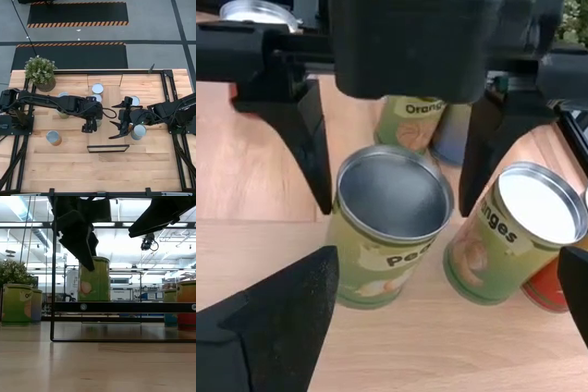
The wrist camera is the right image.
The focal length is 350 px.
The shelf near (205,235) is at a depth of 0.254 meters.
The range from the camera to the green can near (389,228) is 0.186 meters.
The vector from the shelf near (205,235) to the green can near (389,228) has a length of 0.155 meters.
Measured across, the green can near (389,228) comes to 0.060 meters.
